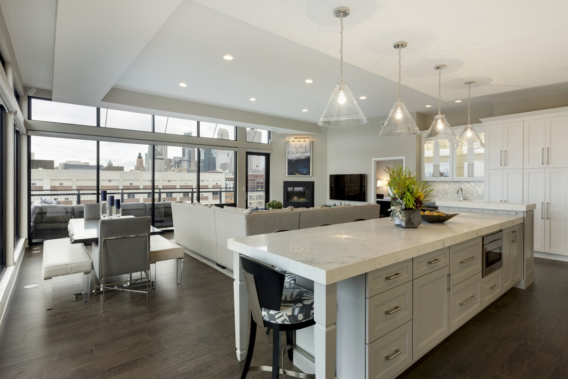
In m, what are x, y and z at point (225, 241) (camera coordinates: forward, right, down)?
(3.99, -0.80, 0.71)

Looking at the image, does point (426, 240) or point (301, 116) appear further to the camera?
point (301, 116)

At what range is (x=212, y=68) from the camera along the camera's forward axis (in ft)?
14.9

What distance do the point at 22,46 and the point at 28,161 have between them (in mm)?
2684

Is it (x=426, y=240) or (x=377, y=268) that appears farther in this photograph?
(x=426, y=240)

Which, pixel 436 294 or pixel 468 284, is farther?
pixel 468 284

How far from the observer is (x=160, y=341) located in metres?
2.36

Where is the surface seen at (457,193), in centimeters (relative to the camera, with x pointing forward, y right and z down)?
(686, 402, 8)

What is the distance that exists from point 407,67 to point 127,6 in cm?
259

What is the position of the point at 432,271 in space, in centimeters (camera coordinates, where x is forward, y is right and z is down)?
(199, 100, 55)

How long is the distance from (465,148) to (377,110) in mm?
2123

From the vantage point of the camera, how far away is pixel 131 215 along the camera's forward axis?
6.99 metres

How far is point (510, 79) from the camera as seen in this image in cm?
327

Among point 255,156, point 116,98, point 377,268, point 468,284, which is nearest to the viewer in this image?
point 377,268

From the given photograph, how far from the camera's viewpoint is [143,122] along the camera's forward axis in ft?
22.4

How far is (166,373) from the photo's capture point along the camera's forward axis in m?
1.96

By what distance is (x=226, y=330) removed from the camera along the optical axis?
8.32ft

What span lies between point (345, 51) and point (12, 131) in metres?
4.50

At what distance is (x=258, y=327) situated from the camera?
2625 millimetres

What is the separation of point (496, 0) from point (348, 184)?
6.71 meters

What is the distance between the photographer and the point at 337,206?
15.6 feet

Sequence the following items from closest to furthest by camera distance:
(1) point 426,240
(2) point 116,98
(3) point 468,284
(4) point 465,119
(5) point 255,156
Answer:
(1) point 426,240 < (3) point 468,284 < (2) point 116,98 < (4) point 465,119 < (5) point 255,156

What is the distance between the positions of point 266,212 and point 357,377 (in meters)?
2.45
